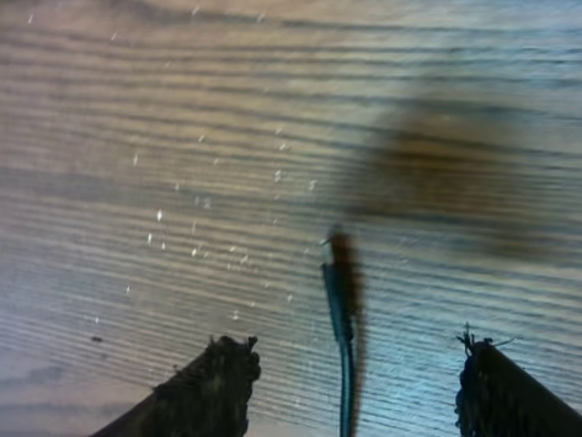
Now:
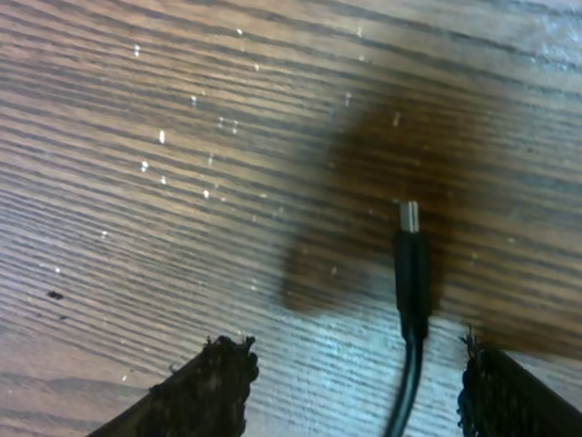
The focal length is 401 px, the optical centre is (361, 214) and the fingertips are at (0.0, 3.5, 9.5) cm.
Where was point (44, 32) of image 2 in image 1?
[74, 154]
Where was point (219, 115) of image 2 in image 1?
[195, 196]
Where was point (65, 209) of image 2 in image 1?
[99, 275]
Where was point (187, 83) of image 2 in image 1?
[171, 177]
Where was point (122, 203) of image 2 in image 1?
[137, 266]
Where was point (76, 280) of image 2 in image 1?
[111, 326]
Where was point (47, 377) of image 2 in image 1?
[98, 405]
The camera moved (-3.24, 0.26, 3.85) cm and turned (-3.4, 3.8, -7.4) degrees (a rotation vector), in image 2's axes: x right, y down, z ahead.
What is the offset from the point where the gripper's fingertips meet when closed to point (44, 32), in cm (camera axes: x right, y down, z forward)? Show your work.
In image 1: (74, 154)
Lens distortion: small
Without the rotation = (74, 154) rotated by (3.4, -3.8, 7.4) degrees = (40, 85)
Shift in y = 85 - 32 = 53 px
Pixels from centre = 85 - 214 = -129 px
Depth = (focal length · move down - pixels from centre · move ahead) / shift = (401 · 0.26 - (-129) · 3.85) / 53 = (104.26 - (-496.65)) / 53 = 600.91 / 53 = 11.3 cm
Right of the camera ≈ -9.1 cm
Down from the camera ≈ -5.2 cm
Offset = (right, down, depth) - fingertips = (-9.1, -5.2, 11.3) - (0.0, 3.5, 9.5) = (-9.1, -8.7, 1.8) cm
If I closed now, would that point be between the fingertips? no
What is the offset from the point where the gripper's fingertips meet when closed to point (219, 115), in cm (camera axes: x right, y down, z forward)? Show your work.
In image 1: (195, 196)
Lens distortion: small
Without the rotation = (195, 196) rotated by (3.4, -3.8, 7.4) degrees = (167, 147)
Shift in x = 167 - 219 = -52 px
Pixels from centre = 167 - 361 = -194 px
Depth = (focal length · move right - pixels from centre · move ahead) / shift = (401 · (-3.24) - (-194) · 3.85) / (-52) = (-1299.24 - (-746.9)) / (-52) = -552.34 / (-52) = 10.6 cm
Right of the camera = (x - centre x) · depth / focal length = (219 - 361) · 10.6 / 401 = -3.8 cm
Down from the camera = (y - centre y) · depth / focal length = (115 - 214) · 10.6 / 401 = -2.6 cm
Offset = (right, down, depth) - fingertips = (-3.8, -2.6, 10.6) - (0.0, 3.5, 9.5) = (-3.8, -6.1, 1.1) cm
If I closed now, would that point be between the fingertips? no
